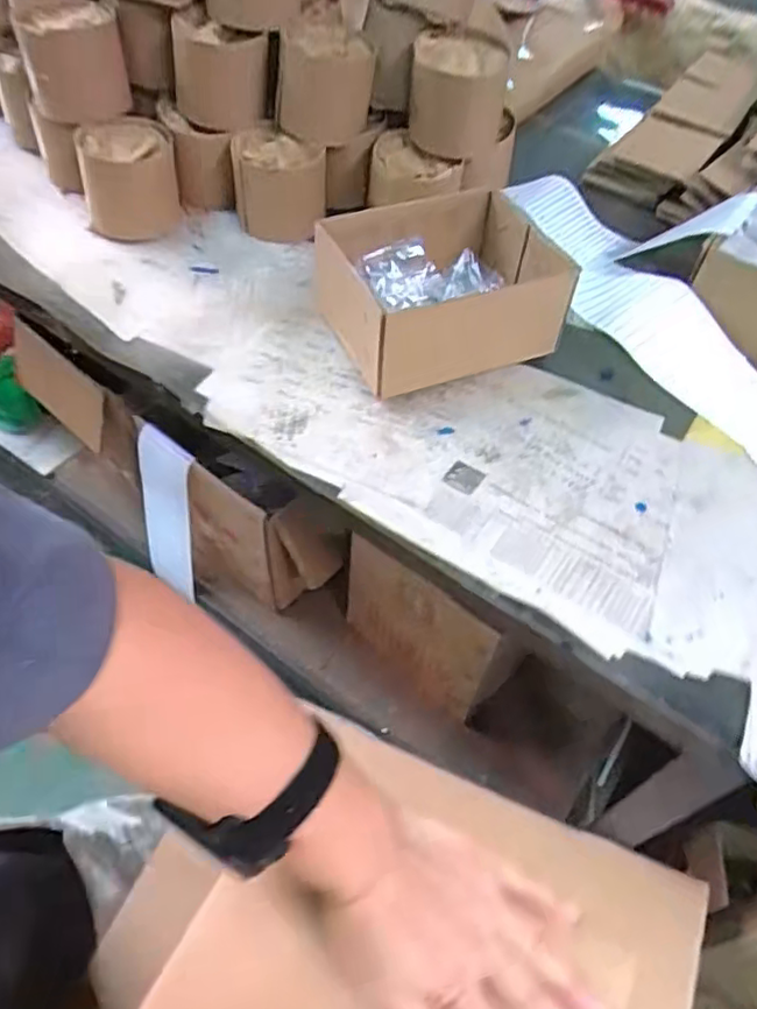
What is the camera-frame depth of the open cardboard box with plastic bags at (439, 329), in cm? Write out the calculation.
Edges: (323, 319), (570, 258)
Physical size across the line of sight ≈ 23.3 cm
Size in the image = sqrt((570 - 323)^2 + (319 - 258)^2) = 254 px
Focal length ≈ 720 px
Depth = focal length * physical size / size in the image = 720 * 23.3 / 254 = 66.0 cm
